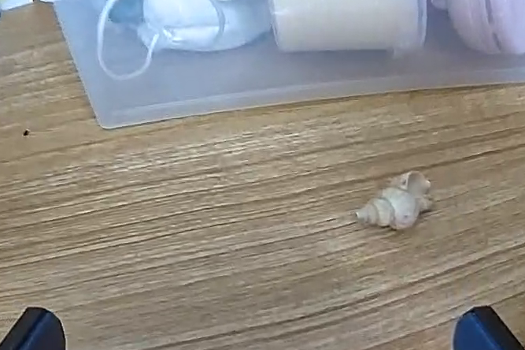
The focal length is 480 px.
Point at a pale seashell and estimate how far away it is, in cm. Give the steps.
Position in the image: (397, 205)
Endpoints: (382, 188), (414, 225)
Apparent size = √((414 - 382)² + (225 - 188)²) = 49 px
Physical size ≈ 1.8 cm
Distance = focal length · physical size / apparent size = 480 · 1.8 / 49 = 17.6 cm
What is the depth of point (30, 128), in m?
0.207
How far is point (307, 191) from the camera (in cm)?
18.4
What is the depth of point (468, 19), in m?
0.186
